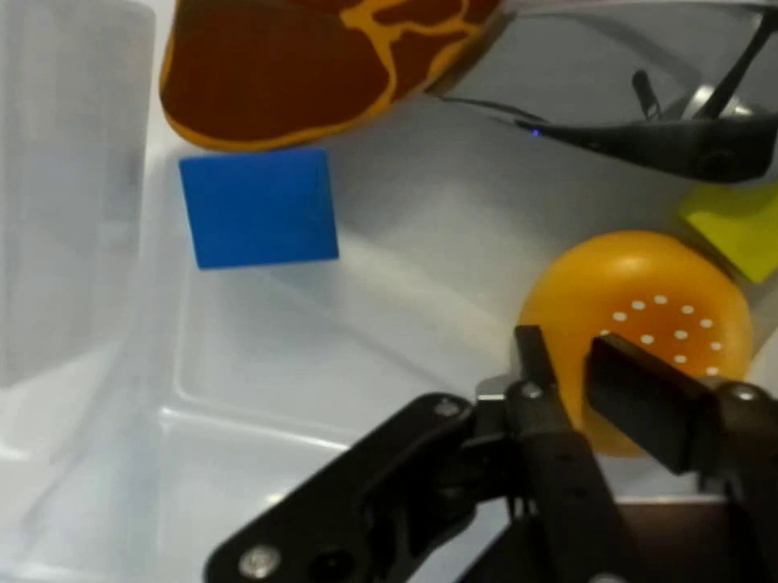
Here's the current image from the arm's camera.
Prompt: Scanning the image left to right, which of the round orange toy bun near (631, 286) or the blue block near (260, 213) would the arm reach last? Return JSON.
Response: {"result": "the round orange toy bun"}

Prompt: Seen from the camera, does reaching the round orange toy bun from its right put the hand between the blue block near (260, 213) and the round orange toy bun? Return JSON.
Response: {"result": "no"}

